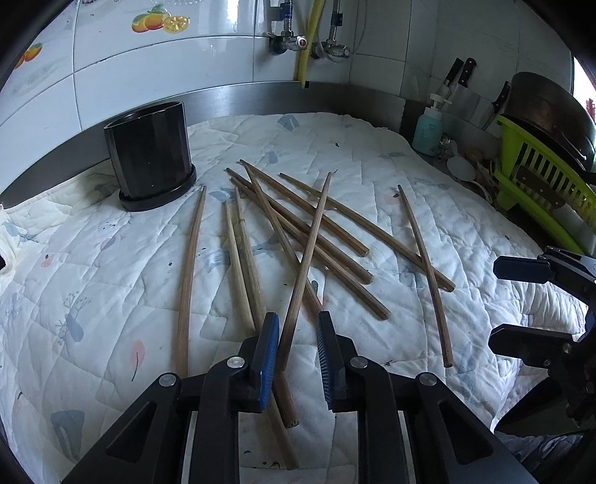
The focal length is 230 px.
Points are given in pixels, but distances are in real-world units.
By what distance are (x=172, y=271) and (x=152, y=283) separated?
0.020m

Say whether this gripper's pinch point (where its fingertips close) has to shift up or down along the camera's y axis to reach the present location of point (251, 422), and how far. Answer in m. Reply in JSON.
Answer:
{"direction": "down", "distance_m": 0.054}

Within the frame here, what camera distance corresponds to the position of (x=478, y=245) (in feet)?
0.709

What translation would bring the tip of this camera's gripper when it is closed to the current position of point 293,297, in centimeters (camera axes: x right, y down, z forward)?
(-0.3, -0.9, 2.0)

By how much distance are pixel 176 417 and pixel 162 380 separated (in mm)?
16

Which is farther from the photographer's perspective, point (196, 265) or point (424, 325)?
point (196, 265)

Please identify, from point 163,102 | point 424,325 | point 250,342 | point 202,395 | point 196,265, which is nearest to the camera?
point 202,395

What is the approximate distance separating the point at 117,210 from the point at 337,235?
273 millimetres

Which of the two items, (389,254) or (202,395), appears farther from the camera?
(389,254)

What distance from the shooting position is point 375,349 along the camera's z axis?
5.28 inches

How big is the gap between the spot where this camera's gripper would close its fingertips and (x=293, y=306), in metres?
0.016

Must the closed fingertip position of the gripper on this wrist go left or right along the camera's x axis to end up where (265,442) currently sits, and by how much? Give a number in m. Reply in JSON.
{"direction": "left", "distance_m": 0.017}

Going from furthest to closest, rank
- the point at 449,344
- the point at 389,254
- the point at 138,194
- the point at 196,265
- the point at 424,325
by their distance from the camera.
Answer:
the point at 138,194 → the point at 389,254 → the point at 196,265 → the point at 424,325 → the point at 449,344

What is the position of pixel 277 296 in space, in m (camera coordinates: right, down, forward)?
(-0.015, 0.026, 0.159)

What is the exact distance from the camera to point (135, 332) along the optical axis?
126 mm

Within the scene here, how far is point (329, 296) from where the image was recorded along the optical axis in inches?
6.35

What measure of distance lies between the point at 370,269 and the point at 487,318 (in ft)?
0.406

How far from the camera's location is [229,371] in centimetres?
7.4

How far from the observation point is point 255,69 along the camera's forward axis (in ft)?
1.105

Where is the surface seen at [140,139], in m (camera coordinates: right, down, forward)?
(-0.165, -0.125, 0.173)

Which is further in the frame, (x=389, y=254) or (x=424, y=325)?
(x=389, y=254)

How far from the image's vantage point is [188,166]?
0.824ft

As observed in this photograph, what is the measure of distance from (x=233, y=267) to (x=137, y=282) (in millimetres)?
86

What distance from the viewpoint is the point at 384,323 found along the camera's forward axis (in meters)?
0.146

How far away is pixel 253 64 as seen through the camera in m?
0.324

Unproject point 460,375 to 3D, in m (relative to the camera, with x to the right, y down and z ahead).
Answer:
(0.114, 0.083, 0.116)

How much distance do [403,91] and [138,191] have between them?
0.631 m
